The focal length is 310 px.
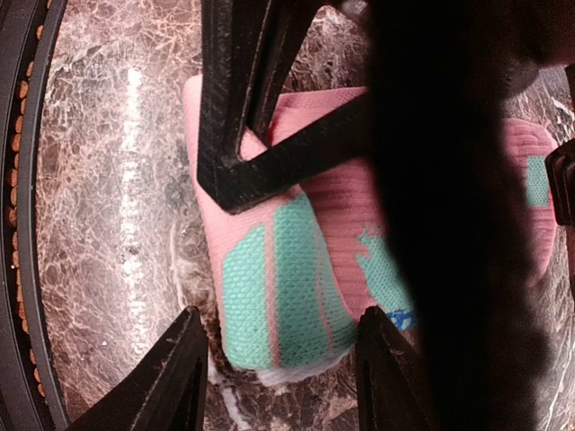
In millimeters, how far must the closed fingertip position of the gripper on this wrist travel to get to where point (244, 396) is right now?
56

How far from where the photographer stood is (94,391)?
0.100m

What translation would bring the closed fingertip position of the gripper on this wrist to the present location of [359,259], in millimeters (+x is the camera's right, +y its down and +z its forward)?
(24, -17, 12)

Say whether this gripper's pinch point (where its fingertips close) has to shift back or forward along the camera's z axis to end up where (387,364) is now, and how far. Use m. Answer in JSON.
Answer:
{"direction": "back", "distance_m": 0.025}

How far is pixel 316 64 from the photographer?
117mm

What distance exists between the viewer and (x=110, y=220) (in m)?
0.104

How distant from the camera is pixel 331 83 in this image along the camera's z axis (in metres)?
0.118

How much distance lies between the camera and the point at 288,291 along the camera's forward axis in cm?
7.0

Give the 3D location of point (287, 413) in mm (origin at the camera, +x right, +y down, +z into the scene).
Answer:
(4, 85, 114)

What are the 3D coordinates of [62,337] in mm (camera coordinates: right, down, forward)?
(-89, 50, 99)

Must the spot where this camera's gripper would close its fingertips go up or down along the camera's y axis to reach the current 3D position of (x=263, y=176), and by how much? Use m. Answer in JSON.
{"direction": "up", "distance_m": 0.039}

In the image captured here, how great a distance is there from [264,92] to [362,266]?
0.194 feet

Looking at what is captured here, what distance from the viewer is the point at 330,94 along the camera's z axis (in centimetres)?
10.5

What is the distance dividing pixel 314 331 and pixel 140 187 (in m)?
0.079

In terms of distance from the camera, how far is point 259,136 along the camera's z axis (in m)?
0.085

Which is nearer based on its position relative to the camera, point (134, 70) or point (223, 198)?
point (223, 198)

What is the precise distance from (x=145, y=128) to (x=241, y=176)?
5.7 centimetres

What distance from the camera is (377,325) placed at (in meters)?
0.066

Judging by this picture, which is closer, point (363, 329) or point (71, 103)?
point (363, 329)

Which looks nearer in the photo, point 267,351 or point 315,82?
point 267,351

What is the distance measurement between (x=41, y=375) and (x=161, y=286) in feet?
0.251

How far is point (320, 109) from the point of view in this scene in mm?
100

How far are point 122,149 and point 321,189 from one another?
7.5 cm

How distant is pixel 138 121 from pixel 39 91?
0.054 m

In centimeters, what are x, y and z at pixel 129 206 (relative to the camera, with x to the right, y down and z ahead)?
(-5.5, -0.4, 10.5)
